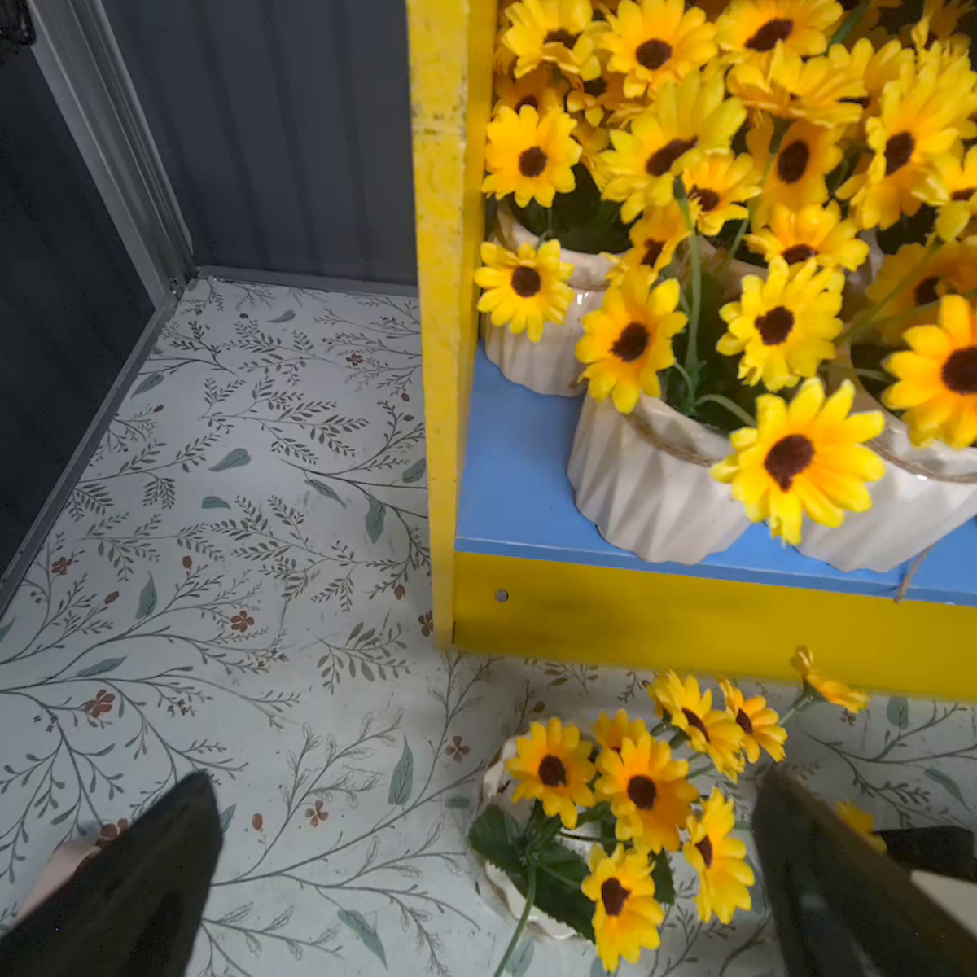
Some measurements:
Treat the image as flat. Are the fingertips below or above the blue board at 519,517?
below
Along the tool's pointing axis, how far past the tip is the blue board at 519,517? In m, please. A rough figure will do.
approx. 0.17 meters
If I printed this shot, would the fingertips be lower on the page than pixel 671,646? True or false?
true
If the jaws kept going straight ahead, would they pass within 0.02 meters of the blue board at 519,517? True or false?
false
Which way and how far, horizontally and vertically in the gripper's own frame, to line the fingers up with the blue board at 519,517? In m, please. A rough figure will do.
right by 0.02 meters / down by 0.04 meters
